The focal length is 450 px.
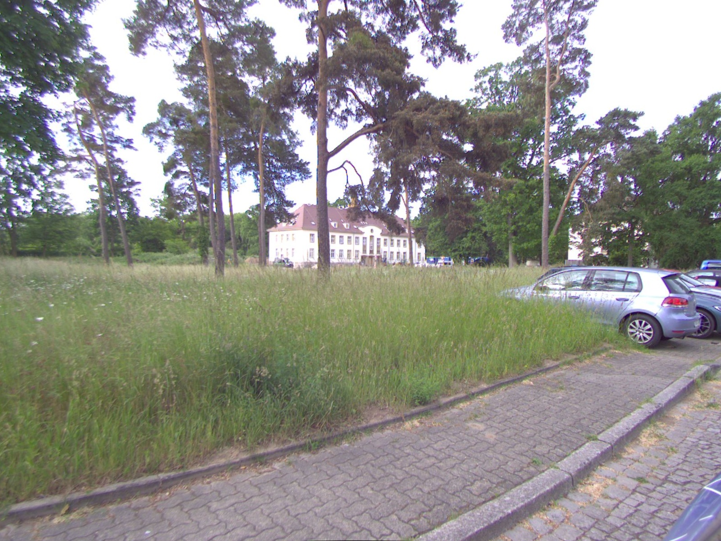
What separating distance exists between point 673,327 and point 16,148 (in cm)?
2018

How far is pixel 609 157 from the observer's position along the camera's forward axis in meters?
51.6

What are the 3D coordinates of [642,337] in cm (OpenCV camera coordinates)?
(520, 119, 828)

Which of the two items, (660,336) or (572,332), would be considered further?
(660,336)

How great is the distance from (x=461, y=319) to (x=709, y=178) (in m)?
81.5

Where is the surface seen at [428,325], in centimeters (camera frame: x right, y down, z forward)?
(85, 66, 558)

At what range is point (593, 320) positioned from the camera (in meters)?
7.19

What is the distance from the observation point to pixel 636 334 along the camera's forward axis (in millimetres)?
8334

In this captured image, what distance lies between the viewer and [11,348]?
3.71 m

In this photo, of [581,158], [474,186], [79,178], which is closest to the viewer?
[474,186]

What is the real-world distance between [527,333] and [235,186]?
50472mm

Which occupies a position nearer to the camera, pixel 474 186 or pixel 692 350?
pixel 692 350

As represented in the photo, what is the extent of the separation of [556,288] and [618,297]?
1.61 metres

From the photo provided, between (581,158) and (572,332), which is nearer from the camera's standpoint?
(572,332)

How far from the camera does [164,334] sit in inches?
178

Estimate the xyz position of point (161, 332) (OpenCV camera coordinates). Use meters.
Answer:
(-1.94, 0.58, 4.35)

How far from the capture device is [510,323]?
20.6 feet

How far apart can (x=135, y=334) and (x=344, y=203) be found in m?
11.7

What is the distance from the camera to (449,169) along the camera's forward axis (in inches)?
434

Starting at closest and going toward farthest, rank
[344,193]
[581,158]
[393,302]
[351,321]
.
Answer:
[351,321], [393,302], [344,193], [581,158]

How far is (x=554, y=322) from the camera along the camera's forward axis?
713 cm

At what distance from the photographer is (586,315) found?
26.6 ft

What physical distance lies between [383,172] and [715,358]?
7381 mm
